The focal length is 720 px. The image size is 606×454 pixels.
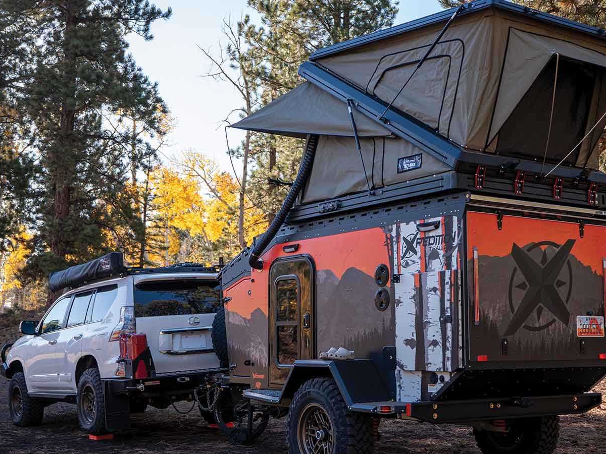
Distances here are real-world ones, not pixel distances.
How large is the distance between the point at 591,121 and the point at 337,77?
2.61m

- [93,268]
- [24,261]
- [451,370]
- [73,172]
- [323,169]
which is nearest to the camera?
[451,370]

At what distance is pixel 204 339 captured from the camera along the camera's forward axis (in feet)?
30.9

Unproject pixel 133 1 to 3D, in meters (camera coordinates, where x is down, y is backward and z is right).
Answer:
(-7.81, -25.25, -5.87)

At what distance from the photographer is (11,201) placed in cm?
2630

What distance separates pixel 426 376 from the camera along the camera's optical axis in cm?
593

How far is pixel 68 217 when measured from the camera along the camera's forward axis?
24.6m

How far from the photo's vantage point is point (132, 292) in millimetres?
9248

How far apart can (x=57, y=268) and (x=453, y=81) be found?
2021cm

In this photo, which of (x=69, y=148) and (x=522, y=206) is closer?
(x=522, y=206)

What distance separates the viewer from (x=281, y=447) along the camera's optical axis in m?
8.58

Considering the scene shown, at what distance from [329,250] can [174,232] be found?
4116 cm

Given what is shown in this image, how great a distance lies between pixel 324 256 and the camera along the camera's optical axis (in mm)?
7158

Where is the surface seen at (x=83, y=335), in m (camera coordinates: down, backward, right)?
(1.48, -9.97, -2.99)

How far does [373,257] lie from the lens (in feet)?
21.5

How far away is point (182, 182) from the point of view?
40497mm

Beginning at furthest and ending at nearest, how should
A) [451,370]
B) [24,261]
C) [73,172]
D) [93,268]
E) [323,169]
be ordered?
[24,261]
[73,172]
[93,268]
[323,169]
[451,370]

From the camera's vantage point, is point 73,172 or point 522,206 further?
point 73,172

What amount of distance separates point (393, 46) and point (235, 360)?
4.06 metres

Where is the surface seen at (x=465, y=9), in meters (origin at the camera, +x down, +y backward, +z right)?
(-1.89, -6.17, 1.40)

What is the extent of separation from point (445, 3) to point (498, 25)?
10.3 meters

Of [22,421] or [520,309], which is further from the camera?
[22,421]

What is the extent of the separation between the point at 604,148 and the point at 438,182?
8.18 meters
